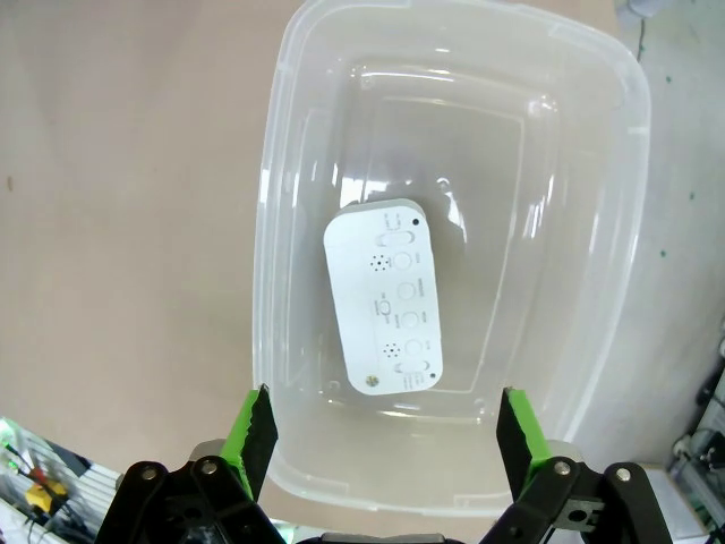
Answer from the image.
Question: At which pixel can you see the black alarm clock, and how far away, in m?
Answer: I can't answer that: there isn't a black alarm clock in the photo.

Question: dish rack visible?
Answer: no

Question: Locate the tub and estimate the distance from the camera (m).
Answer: (x=284, y=227), 0.232 meters

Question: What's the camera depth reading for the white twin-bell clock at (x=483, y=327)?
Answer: This image doesn't seem to have a white twin-bell clock in it.

